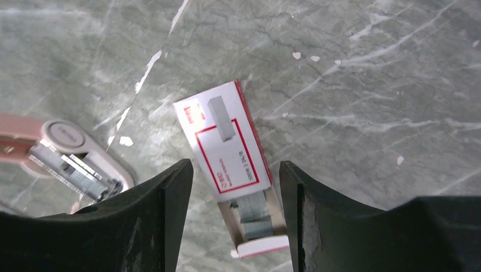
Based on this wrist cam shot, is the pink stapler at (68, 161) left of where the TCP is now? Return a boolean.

true

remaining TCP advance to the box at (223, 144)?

7 mm

